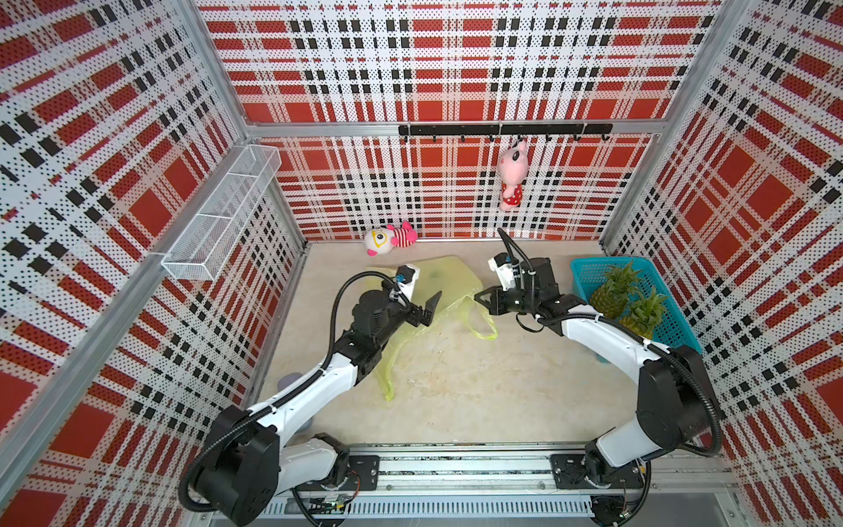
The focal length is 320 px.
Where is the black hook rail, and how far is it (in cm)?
(462, 131), 90.1 cm
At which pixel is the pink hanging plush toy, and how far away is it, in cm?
(512, 164), 91.8 cm
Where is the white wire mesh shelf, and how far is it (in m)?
(200, 250), 0.702 m
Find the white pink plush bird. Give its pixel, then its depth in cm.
(378, 241), 114.1 cm
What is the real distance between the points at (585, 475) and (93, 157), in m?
1.134
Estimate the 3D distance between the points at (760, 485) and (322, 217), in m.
1.389
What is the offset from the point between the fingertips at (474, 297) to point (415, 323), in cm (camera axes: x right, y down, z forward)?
-14.9, 4.9, -12.3
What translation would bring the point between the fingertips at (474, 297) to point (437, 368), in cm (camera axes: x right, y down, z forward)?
-9.9, 20.6, 5.8
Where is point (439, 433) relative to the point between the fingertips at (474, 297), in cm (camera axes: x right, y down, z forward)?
-9.3, 34.1, -4.0
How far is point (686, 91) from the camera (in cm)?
83.2
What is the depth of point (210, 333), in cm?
79.3
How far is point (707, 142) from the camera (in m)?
0.806
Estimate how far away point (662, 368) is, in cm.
45.1
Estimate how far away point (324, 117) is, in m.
0.906
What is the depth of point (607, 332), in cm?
54.6
